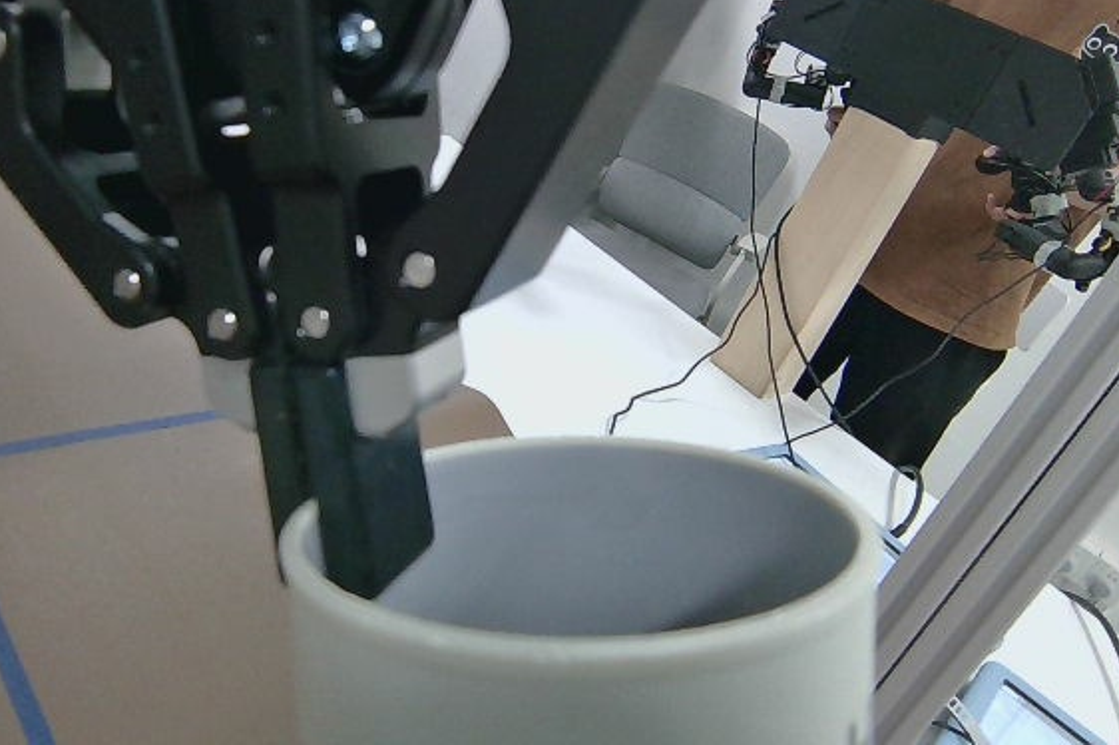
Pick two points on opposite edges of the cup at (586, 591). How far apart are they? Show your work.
Physical size ≈ 7.5 cm
Endpoints: (289, 591), (875, 591)
Size in pixels = 875 − 289 = 586 px
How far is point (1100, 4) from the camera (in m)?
1.40
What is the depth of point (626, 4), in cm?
11.0
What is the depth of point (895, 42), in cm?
111.7
